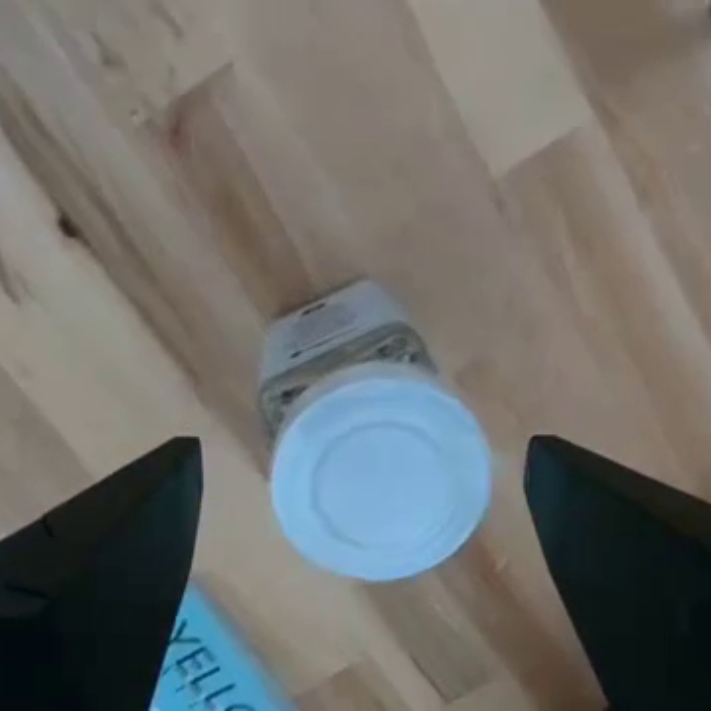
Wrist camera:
In 3D, how far are the fingertips from the white lid located at (376, 471)? Reply in plain English. Answer: Straight-line range from the fingertips to the white lid located at (376, 471): 0.020 m.
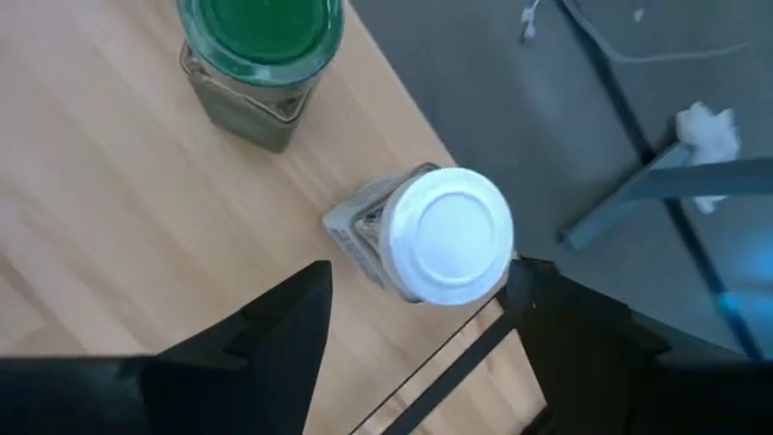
In 3D, how far are the fingertips from the white-lidded jar located at (453, 233)? Reply in plain English. Answer: Straight-line range from the fingertips to the white-lidded jar located at (453, 233): 0.023 m.
